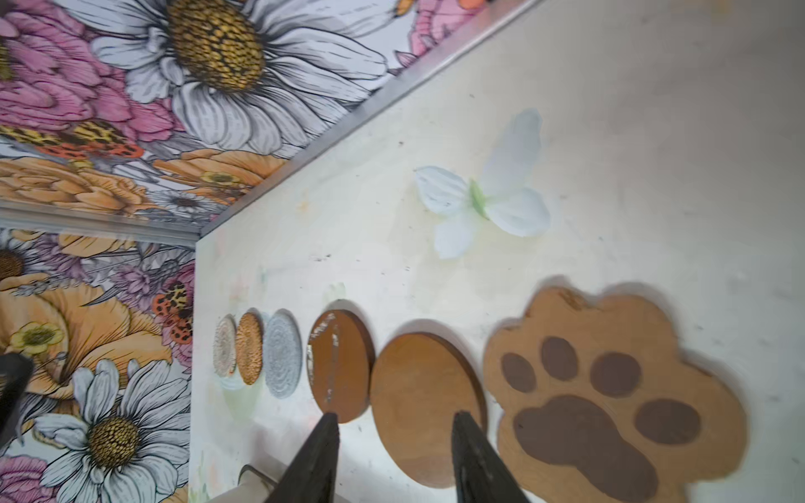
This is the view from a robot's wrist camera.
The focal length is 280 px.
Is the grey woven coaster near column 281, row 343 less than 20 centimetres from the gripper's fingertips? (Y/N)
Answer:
N
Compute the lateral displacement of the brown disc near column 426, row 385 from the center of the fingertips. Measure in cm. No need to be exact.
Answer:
Right: 3 centimetres
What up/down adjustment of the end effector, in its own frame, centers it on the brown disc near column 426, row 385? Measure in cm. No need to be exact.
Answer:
Down: 9 centimetres
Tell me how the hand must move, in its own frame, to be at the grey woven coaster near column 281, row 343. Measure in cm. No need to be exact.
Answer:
Left: 15 centimetres / down: 18 centimetres / forward: 25 centimetres
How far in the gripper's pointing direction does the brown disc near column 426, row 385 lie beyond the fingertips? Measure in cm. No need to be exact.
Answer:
10 centimetres
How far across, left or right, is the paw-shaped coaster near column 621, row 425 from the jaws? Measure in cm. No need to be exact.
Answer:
Right: 12 centimetres
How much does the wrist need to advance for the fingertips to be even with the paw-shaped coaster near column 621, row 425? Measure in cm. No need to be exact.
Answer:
3 centimetres
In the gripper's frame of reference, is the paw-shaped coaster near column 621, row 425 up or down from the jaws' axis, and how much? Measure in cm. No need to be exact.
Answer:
Down: 5 centimetres
